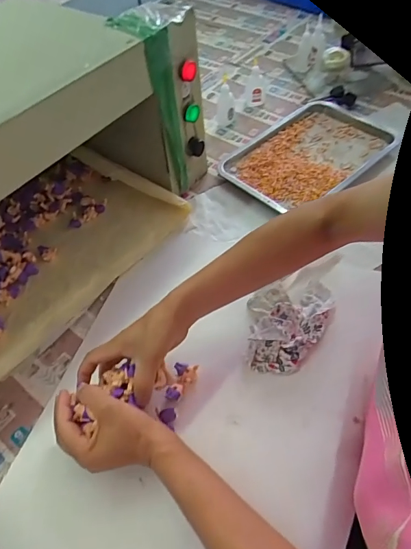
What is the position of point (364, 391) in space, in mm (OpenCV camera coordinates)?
(199, 147, 534)

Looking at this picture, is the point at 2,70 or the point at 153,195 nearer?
the point at 2,70

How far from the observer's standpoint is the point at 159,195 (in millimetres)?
720

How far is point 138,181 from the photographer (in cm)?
72.5

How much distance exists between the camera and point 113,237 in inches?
27.88

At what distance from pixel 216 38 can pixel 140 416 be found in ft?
3.241

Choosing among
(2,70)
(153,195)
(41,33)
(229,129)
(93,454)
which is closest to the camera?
(93,454)

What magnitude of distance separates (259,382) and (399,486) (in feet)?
0.887

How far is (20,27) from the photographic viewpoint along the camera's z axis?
53.9 centimetres

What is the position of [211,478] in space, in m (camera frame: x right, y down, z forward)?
(0.006, 0.200, 0.416)

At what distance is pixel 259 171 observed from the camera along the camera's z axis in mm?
770

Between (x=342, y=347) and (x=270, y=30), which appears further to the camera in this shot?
(x=270, y=30)

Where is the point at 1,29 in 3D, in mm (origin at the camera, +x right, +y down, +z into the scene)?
(-265, -317, 551)

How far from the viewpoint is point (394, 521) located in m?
0.269

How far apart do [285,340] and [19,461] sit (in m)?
0.350

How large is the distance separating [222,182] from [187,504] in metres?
0.537

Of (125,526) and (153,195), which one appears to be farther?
(153,195)

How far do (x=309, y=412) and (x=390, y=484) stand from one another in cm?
23.5

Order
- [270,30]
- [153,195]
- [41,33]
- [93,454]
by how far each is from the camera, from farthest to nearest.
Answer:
1. [270,30]
2. [153,195]
3. [41,33]
4. [93,454]

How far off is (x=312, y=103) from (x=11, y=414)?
0.783 meters

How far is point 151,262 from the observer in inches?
26.40

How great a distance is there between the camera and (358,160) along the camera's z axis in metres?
0.777

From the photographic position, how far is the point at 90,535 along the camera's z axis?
0.451 m
